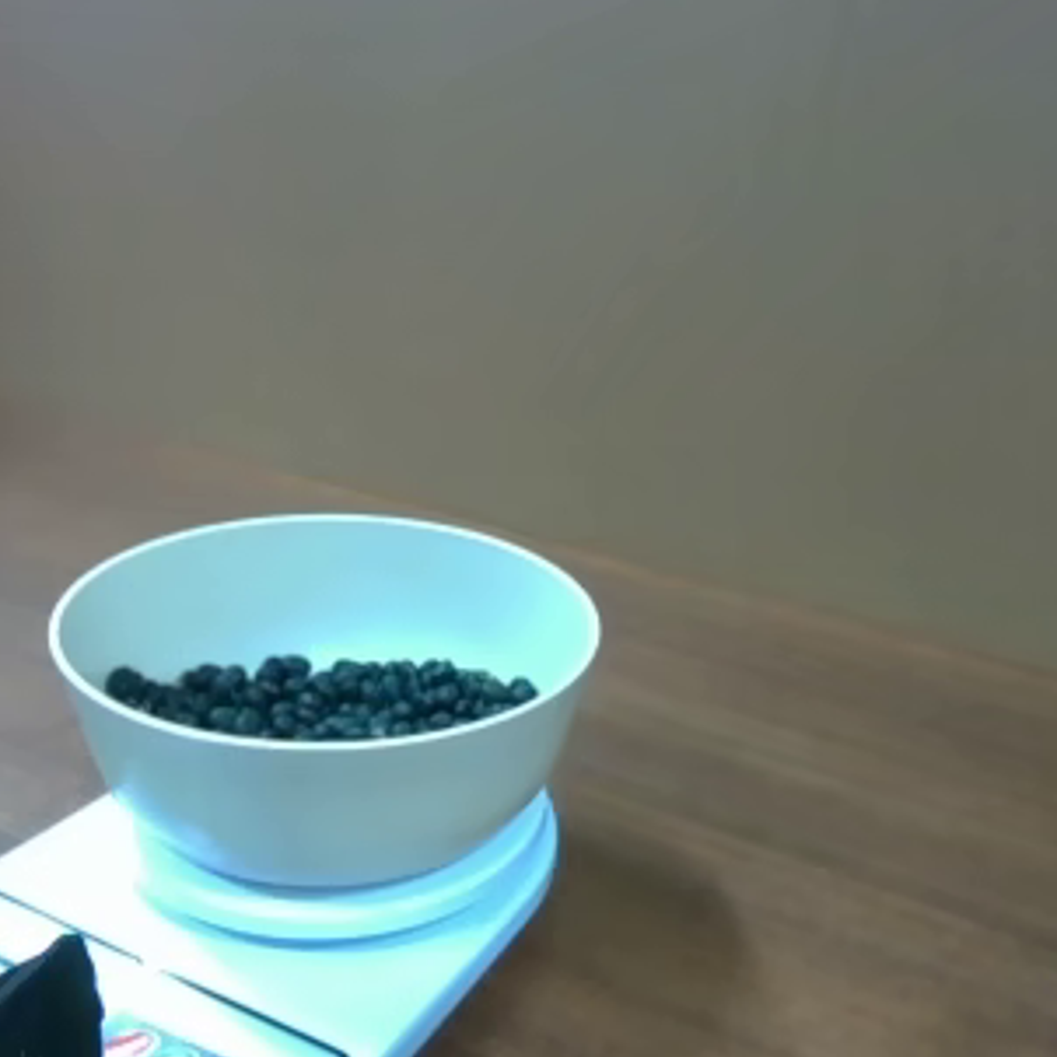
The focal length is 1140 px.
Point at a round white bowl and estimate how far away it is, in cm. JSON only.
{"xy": [327, 586], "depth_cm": 43.4}
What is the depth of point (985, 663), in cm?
61.6
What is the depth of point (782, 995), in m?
0.370
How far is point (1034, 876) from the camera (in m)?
0.443
